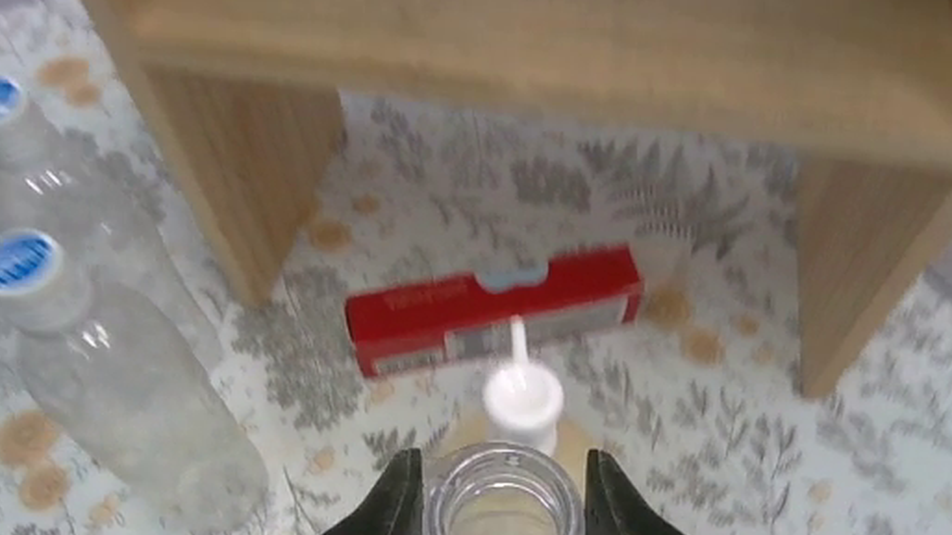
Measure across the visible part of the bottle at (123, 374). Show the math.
Real span: about 6.2 cm
Opposite edges: (68, 433), (171, 324)
Span in pixels = sqrt((171 - 68)^2 + (433 - 324)^2) = 150 px
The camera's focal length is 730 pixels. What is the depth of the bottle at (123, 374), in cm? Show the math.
Distance = focal length * real span / span in pixels = 730 * 6.2 / 150 = 30.2 cm
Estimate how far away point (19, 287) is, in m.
0.252
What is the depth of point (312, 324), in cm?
50.3
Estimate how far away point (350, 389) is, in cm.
47.7
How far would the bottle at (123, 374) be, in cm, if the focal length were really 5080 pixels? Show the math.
Distance = focal length * real span / span in pixels = 5080 * 6.2 / 150 = 210.0 cm
